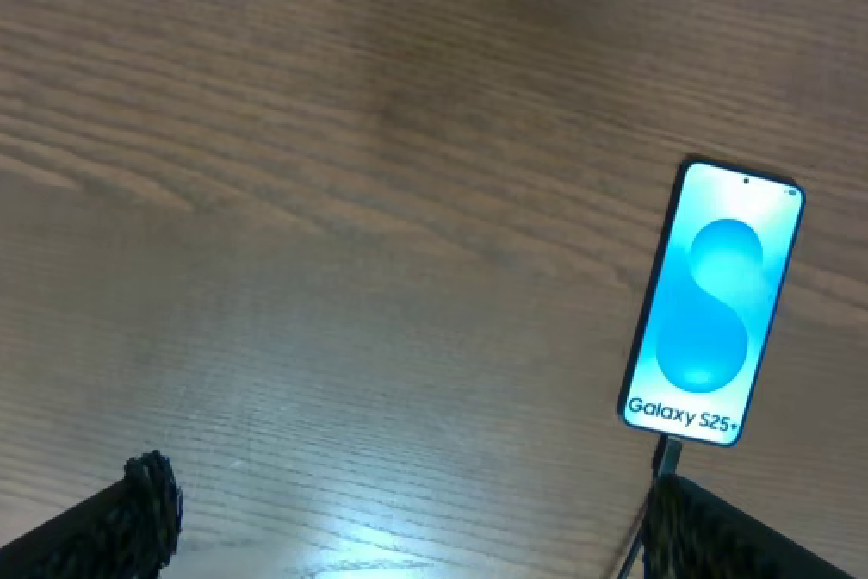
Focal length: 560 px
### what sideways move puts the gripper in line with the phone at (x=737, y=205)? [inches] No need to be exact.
right by 7

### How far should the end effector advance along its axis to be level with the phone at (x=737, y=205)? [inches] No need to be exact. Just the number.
9

